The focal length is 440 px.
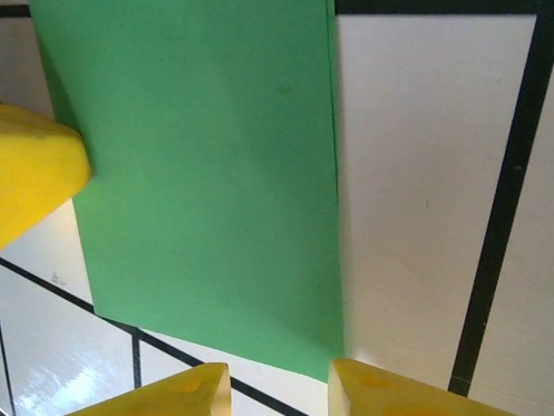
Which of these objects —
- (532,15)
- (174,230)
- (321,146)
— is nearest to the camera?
(532,15)

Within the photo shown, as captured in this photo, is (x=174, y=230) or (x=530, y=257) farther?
(x=174, y=230)

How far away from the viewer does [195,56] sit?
4.22 inches

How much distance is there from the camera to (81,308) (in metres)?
0.164

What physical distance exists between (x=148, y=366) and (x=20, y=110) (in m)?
0.094

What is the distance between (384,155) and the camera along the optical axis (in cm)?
8.8

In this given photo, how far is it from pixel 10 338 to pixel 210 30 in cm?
18.6

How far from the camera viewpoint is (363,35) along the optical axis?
0.279ft

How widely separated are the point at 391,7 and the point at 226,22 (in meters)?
0.038

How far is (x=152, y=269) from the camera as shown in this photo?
0.443ft

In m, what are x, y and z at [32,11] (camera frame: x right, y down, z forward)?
(-0.076, -0.061, 0.137)

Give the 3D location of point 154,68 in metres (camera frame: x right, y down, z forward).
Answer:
(-0.032, -0.036, 0.115)

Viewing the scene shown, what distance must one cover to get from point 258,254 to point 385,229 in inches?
1.35

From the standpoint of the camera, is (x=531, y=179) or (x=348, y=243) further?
(x=348, y=243)

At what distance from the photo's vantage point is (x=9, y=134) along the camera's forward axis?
0.112 metres

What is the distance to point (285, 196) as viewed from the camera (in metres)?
0.103

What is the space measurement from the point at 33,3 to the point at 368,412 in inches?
5.79

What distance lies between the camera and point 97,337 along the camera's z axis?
163mm

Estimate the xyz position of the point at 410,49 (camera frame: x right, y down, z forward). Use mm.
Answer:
(24, -29, 81)

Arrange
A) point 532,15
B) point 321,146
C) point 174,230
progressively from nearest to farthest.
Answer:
point 532,15 < point 321,146 < point 174,230

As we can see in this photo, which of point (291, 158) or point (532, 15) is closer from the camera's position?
point (532, 15)

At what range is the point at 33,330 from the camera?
191 millimetres

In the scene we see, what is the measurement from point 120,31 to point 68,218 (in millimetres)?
69
